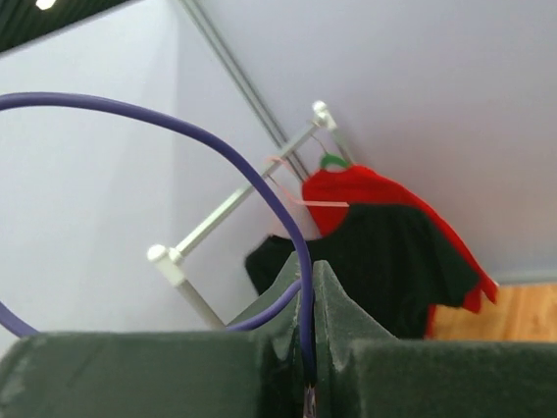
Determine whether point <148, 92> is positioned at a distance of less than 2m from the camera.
yes

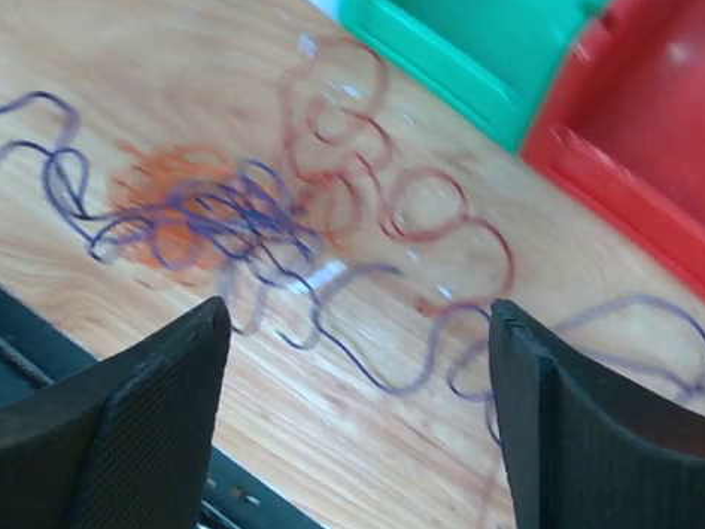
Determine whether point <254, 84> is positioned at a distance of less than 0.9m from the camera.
yes

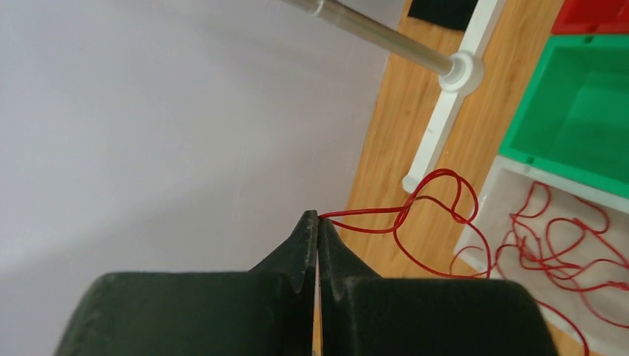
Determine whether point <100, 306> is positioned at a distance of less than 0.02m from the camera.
no

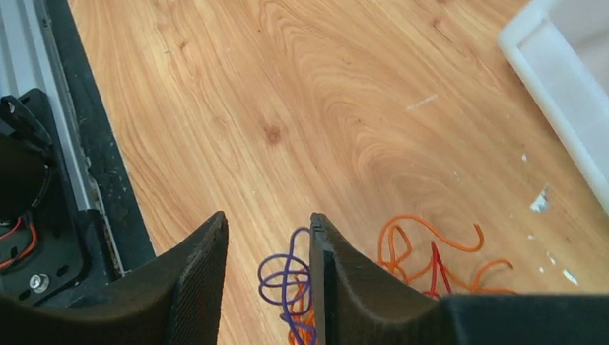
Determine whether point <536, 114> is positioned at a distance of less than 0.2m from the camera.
no

